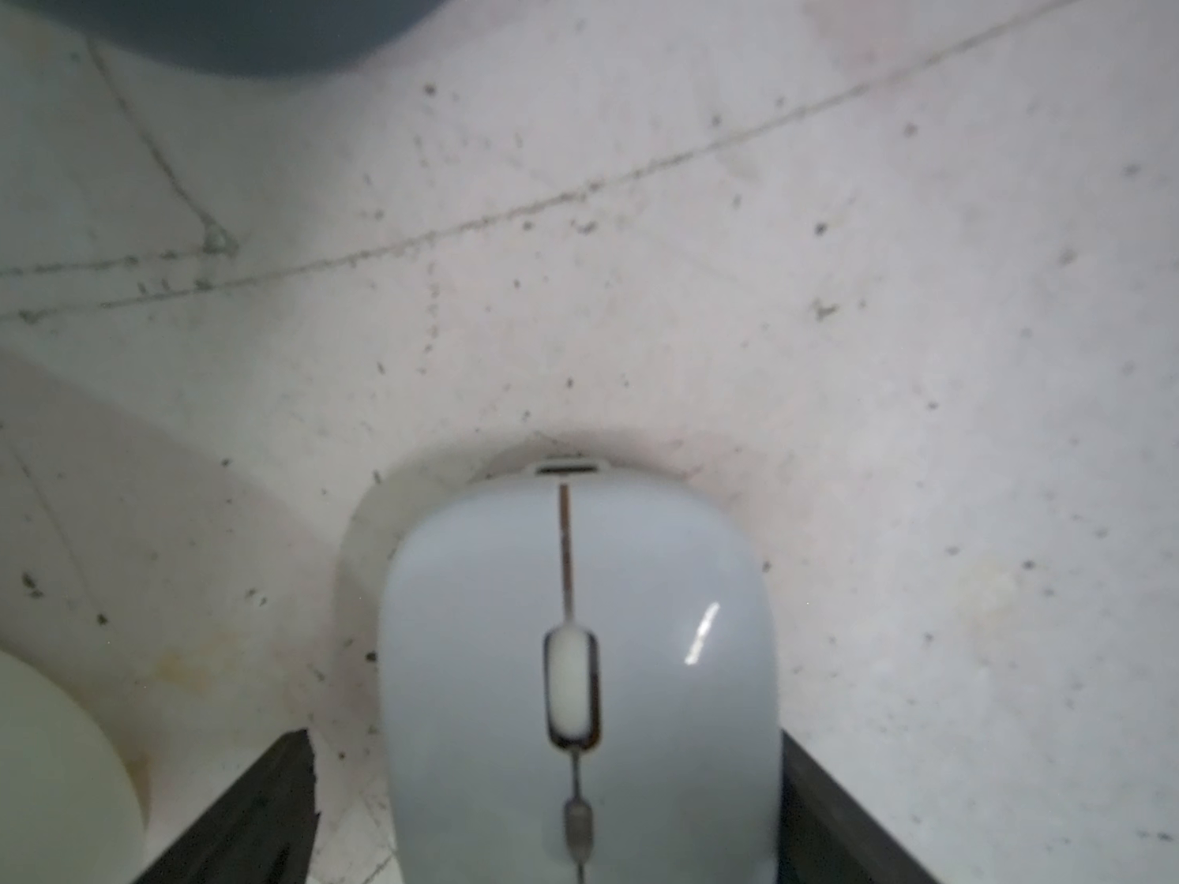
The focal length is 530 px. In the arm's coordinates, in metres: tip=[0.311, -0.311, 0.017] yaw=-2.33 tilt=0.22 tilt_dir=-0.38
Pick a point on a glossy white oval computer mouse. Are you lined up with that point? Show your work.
Glossy white oval computer mouse: at (585, 747)
Where the gripper would land: (530, 761)
Gap right in the picture: about 0.009 m
Gap up in the picture: about 0.021 m
Picture right, in the arm's axes = (cos(yaw), sin(yaw)) = (cos(-2.33), sin(-2.33)) = (-0.688, -0.725)
Picture up, in the arm's axes = (-sin(yaw), cos(yaw)) = (0.725, -0.688)
Move = gap right * picture right + gap up * picture up = 0.009 * (-0.688, -0.725) + 0.021 * (0.725, -0.688) = (0.009, -0.021) m
Target = tip + move = (0.311, -0.311) + (0.009, -0.021) = (0.320, -0.332) m
Distance to move = sqrt(0.009^2 + (-0.021)^2) = 0.023 m
Lined up (within 0.02 m)? 0.023 >= 0.02, so no
